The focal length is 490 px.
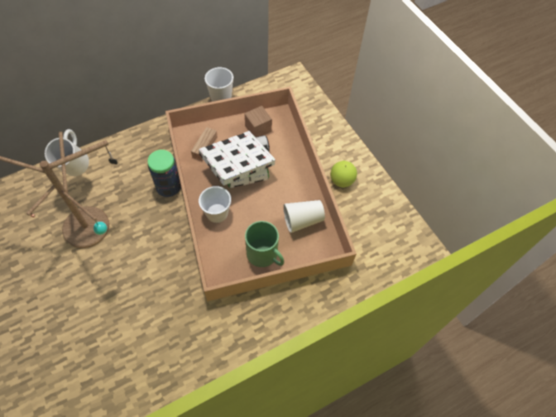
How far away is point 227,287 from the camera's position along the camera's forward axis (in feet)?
4.047

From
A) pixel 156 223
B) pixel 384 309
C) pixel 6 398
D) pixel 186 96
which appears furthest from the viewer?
pixel 186 96

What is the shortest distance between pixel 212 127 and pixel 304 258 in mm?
532

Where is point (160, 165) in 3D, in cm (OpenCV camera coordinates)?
(-31.7, -11.8, 131.9)

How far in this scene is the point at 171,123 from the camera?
5.050 ft

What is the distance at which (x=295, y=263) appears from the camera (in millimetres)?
1336

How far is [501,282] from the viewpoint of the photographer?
65.86 inches

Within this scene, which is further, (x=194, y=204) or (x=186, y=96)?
(x=186, y=96)

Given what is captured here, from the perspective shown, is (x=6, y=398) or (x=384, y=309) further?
(x=6, y=398)

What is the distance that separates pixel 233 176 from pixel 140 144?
0.378 m

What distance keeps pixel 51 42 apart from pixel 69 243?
2.046 feet

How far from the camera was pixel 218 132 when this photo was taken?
1551 mm

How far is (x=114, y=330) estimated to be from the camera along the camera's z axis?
1234mm

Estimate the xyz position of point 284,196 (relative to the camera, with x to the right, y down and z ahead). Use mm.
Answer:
(17, -35, 1440)

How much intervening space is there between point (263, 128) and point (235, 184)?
22.1 cm

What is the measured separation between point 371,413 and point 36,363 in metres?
1.208

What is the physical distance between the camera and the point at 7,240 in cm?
134.9

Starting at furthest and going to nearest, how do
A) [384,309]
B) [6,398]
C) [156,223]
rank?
[156,223], [6,398], [384,309]

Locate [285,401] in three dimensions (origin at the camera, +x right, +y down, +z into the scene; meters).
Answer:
(0.016, 0.447, 1.141)

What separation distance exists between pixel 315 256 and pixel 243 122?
0.512 metres

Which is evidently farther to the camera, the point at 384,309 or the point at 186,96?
the point at 186,96

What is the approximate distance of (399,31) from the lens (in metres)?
1.602

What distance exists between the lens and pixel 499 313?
2.053 m
